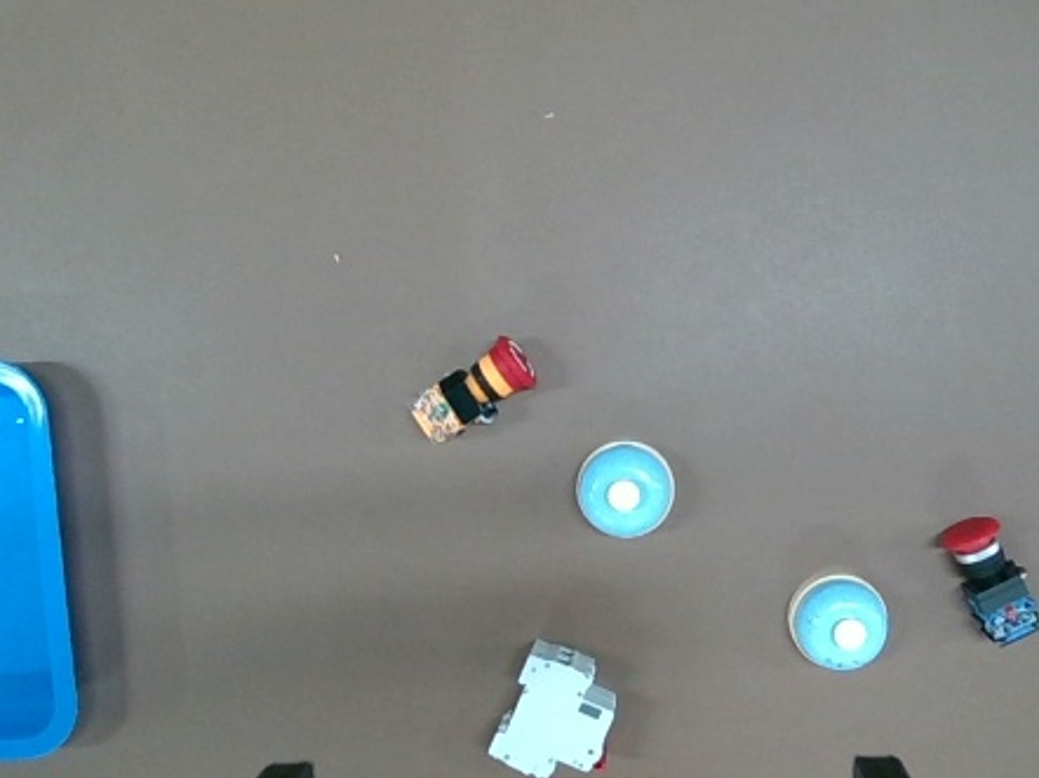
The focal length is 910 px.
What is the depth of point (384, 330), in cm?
59.9
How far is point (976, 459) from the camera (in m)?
0.600
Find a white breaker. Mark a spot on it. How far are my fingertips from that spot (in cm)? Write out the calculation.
Where the fingertips would meet: pixel (584, 776), depth: about 16.4 cm
White breaker: pixel (558, 722), depth: about 58.5 cm
Forward = object depth - fingertip depth = 58.5 - 16.4 = 42.1 cm
Right of the fingertips: about -4.5 cm
Down from the fingertips: about 11.9 cm
Total distance = sqrt(forward^2 + right^2 + down^2) = sqrt(42.1^2 + (-4.5)^2 + 11.9^2) = 44.0 cm
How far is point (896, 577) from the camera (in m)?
0.609
